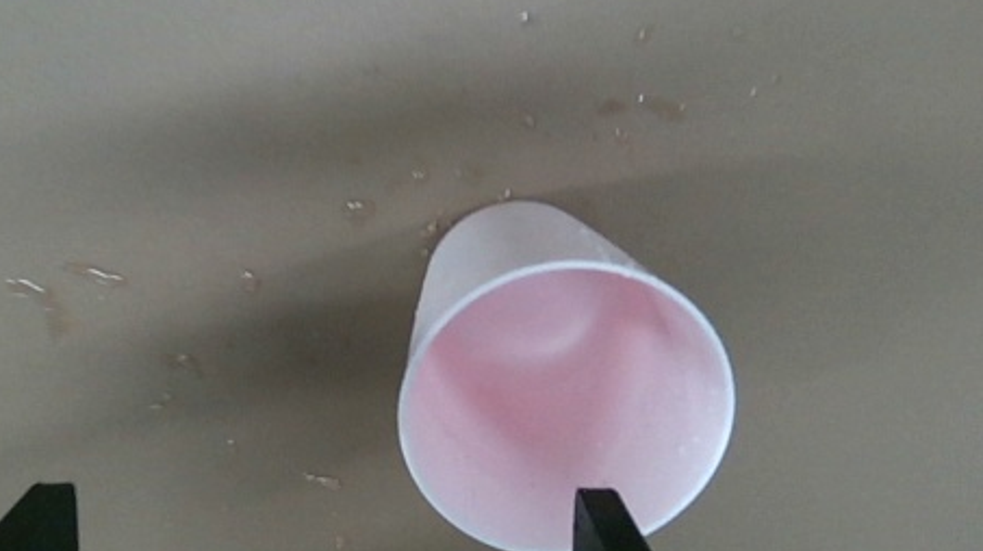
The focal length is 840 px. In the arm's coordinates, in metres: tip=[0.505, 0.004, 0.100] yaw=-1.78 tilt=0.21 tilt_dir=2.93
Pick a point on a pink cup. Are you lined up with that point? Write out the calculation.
Pink cup: pixel (565, 374)
Spot straight below the gripper: (349, 287)
Offset right in the image ≈ 0.066 m
Offset up in the image ≈ -0.024 m
Image right, in the arm's axes = (cos(yaw), sin(yaw)) = (cos(-1.78), sin(-1.78)) = (-0.208, -0.978)
Image up, in the arm's axes = (-sin(yaw), cos(yaw)) = (0.978, -0.208)
Move = offset right × image right + offset up × image up = 0.066 × (-0.208, -0.978) + (-0.024) × (0.978, -0.208) = (-0.037, -0.060) m
New position = tip + move = (0.505, 0.004) + (-0.037, -0.060) = (0.468, -0.056) m
Length of the move = √((-0.037)² + (-0.060)²) = 0.070 m
Lined up (within 0.02 m)? 0.070 ≥ 0.02, so no
